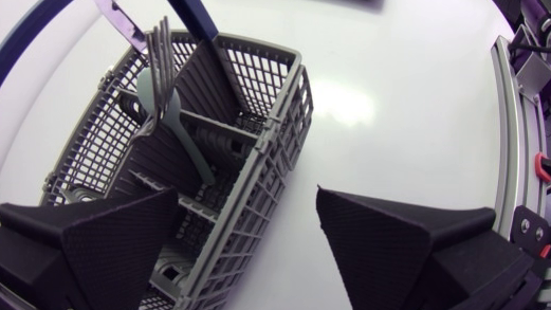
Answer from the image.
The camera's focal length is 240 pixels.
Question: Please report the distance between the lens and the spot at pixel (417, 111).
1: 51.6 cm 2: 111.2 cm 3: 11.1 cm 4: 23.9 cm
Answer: 4: 23.9 cm

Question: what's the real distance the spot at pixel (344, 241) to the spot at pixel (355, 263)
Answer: 1.1 cm

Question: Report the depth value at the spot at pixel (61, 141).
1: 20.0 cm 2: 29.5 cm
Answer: 2: 29.5 cm

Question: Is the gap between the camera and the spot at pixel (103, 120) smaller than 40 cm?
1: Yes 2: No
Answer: 1: Yes

